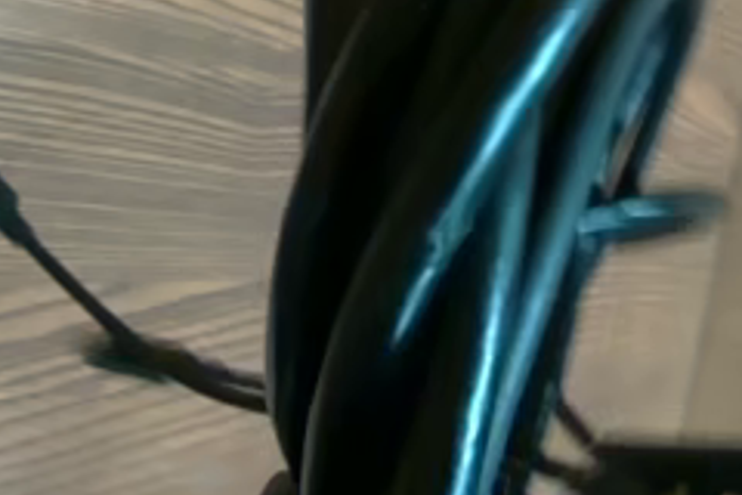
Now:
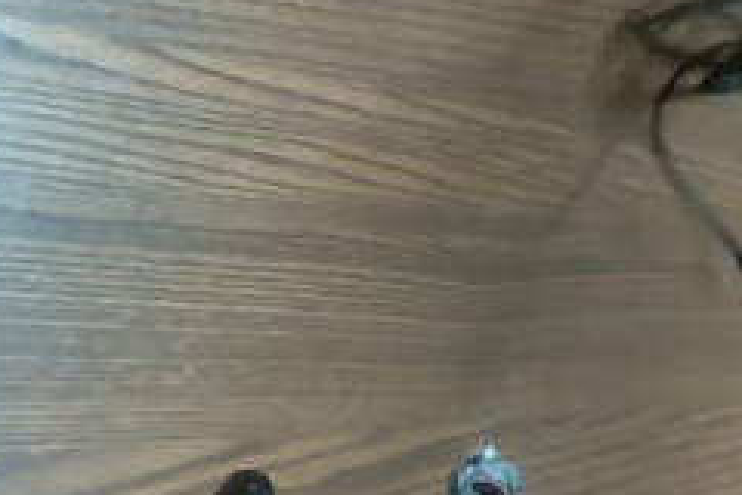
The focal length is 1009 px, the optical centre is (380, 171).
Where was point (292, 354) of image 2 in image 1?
[18, 189]
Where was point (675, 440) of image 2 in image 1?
hidden
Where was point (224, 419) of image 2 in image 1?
out of view
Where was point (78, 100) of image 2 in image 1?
out of view
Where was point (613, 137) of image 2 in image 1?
out of view
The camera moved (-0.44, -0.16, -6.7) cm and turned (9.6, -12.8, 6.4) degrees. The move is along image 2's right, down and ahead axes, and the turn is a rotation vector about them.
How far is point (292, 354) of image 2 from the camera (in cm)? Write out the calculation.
In image 1: (18, 189)
Lens distortion: small
Without the rotation = (18, 189) rotated by (-9.6, 12.8, -6.4) degrees = (266, 382)
Parallax in y = 382 - 354 = 28 px
Pixels from centre = 382 - 171 = 211 px
Depth = (focal length * move down - pixels from centre * move ahead) / parallax = (1009 * (-0.16) - 211 * (-6.7)) / 28 = (-161.44 - (-1413.7)) / 28 = 1252.26 / 28 = 44.7 cm
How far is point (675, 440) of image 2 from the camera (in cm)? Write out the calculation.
In image 1: hidden, so can't triangulate
Estimated depth ~ 63.0 cm
